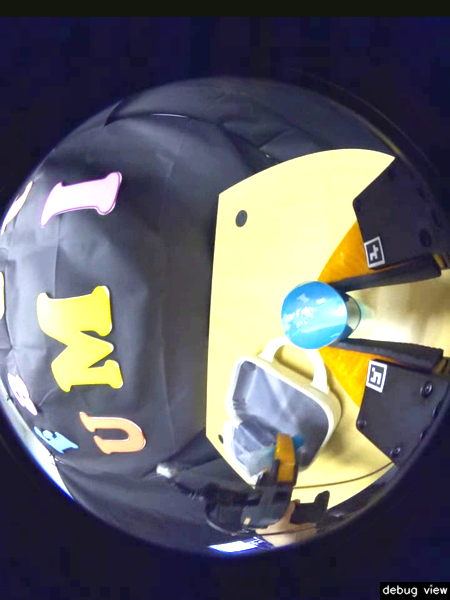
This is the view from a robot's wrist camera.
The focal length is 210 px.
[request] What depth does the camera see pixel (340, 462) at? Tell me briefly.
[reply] 24.9 centimetres or so.
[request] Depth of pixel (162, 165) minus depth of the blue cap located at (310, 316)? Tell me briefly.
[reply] That's about 46.9 centimetres.
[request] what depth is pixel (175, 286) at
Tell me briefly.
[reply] About 67.4 centimetres.
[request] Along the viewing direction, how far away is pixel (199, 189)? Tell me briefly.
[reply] That's 65.6 centimetres.
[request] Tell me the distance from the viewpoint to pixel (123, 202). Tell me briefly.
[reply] About 51.9 centimetres from the camera.
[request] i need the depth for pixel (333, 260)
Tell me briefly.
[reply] I'd estimate 10.7 centimetres.
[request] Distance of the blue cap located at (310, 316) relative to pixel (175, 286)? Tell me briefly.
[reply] About 63.0 centimetres, straight-line.
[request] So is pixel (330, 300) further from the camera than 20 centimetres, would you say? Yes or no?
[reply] no
